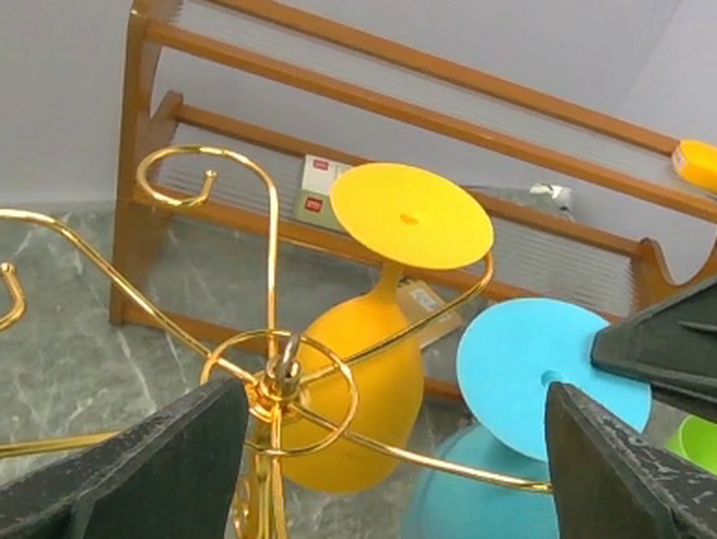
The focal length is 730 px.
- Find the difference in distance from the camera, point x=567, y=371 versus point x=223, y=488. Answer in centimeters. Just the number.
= 13.4
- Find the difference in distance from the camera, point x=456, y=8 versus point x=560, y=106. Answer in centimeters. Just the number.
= 22.1
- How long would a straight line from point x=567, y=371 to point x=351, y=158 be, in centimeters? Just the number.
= 44.7
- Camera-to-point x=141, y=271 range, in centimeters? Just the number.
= 69.1
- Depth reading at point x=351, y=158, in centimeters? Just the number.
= 68.4
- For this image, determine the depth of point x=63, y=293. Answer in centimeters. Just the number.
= 68.7
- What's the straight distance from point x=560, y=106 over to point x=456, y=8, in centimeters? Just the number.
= 27.5
